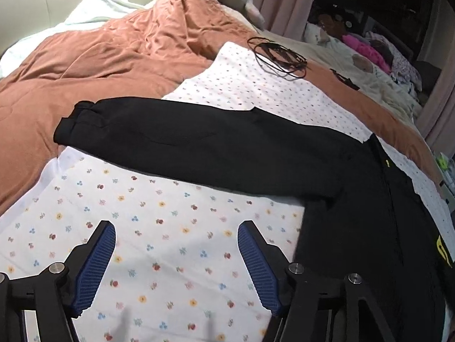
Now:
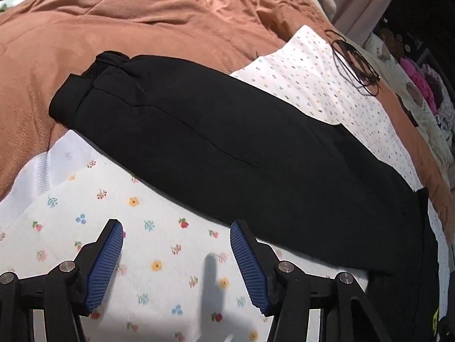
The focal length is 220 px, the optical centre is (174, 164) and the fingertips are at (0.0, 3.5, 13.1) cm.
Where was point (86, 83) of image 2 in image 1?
[72, 121]
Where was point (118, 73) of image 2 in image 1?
[89, 112]
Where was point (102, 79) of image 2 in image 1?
[80, 117]
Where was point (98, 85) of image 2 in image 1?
[78, 121]
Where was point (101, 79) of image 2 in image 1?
[80, 117]
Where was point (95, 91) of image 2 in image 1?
[78, 124]
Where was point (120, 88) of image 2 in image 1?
[91, 120]
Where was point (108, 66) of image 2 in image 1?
[83, 109]
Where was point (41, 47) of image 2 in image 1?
[37, 105]
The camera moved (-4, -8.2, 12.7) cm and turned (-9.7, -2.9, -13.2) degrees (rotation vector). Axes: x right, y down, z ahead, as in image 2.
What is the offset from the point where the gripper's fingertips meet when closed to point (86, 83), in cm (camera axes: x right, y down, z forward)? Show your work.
In image 1: (72, 121)
Lens distortion: too large to triangulate
Estimated depth ≈ 18.1 cm
Right of the camera ≈ -8.0 cm
Down from the camera ≈ -7.5 cm
From the fingertips = (right, down, depth) − fingertips = (-8.0, -7.5, 18.1) − (0.0, 3.5, 13.1) = (-8.0, -11.0, 5.0) cm
Between the fingers? no
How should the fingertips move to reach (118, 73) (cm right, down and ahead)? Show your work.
In image 1: (89, 112)
Lens distortion: too large to triangulate
Estimated depth ≈ 19.6 cm
Right of the camera ≈ -5.4 cm
Down from the camera ≈ -8.8 cm
From the fingertips = (right, down, depth) − fingertips = (-5.4, -8.8, 19.6) − (0.0, 3.5, 13.1) = (-5.4, -12.3, 6.5) cm
Between the fingers? no
